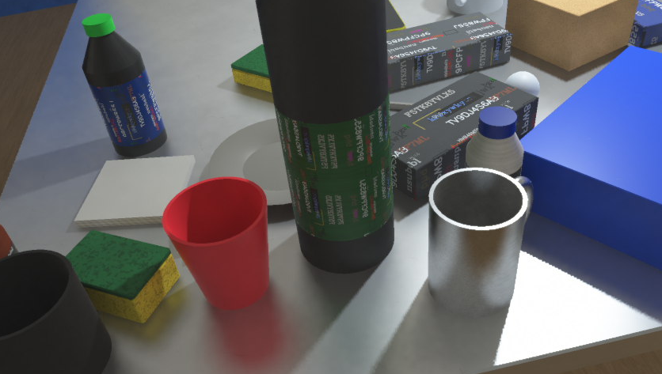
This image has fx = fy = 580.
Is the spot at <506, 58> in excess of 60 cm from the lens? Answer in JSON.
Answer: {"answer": true}
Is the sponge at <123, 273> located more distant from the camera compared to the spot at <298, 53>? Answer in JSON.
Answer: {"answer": true}
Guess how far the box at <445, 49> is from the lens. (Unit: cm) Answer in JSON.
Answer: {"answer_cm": 73.2}
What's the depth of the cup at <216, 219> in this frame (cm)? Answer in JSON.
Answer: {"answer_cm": 50.3}
